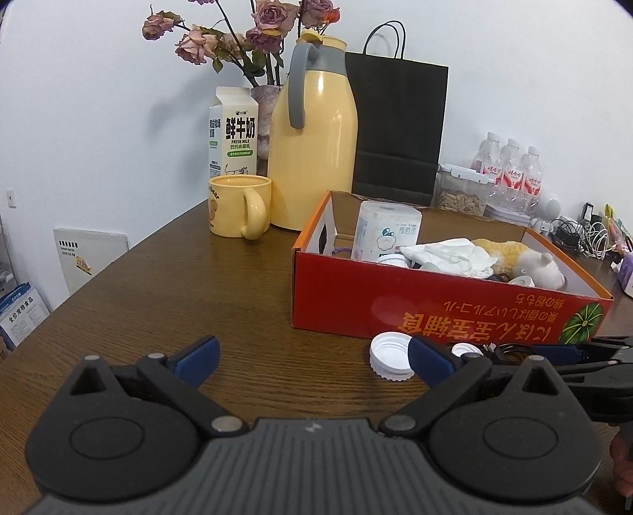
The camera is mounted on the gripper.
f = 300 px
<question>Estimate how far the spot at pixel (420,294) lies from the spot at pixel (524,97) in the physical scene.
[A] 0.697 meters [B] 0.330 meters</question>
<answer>[A]</answer>
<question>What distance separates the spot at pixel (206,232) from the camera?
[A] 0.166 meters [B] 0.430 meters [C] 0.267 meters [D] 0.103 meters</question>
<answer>[B]</answer>
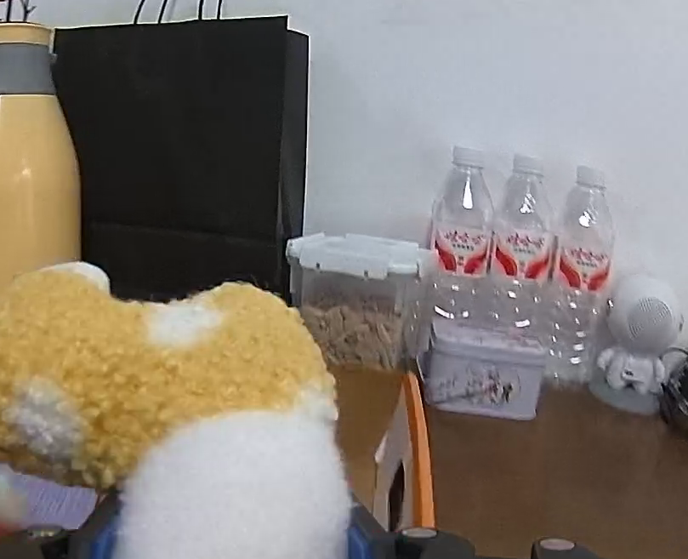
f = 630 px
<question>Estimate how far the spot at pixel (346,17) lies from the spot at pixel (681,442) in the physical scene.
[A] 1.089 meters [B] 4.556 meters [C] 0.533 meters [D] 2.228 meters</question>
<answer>[C]</answer>
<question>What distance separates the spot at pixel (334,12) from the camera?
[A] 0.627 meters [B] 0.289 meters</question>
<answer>[A]</answer>
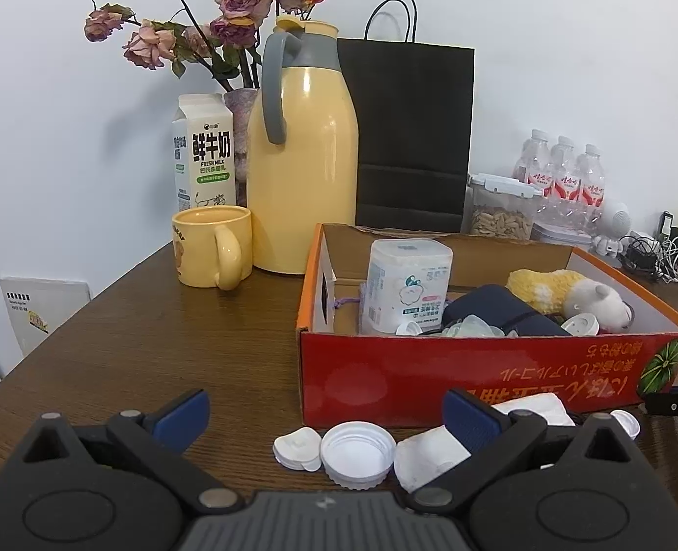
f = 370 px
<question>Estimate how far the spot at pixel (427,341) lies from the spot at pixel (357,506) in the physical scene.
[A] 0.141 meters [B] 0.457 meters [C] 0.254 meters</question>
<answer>[A]</answer>
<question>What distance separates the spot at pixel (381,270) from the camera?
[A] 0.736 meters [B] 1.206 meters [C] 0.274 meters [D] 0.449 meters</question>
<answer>[C]</answer>
